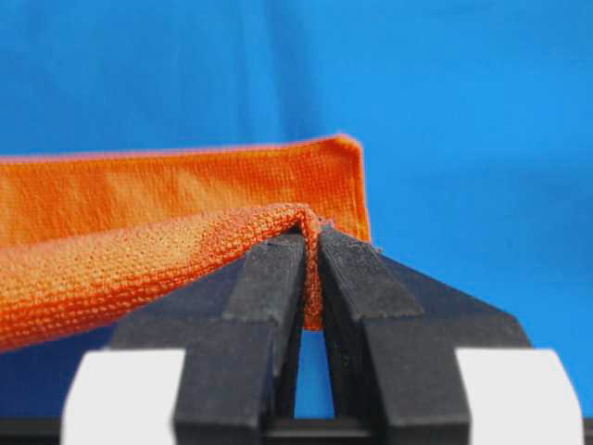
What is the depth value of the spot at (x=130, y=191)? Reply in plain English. 245 millimeters or so.
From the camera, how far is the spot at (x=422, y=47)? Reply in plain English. Roughly 283 millimeters from the viewpoint.
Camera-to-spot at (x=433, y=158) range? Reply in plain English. That's 263 millimeters.
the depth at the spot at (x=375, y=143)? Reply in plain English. It's roughly 264 millimeters from the lens.
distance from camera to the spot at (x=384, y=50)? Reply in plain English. Approximately 281 millimeters.
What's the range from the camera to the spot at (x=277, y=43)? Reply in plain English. Somewhere near 278 millimeters.
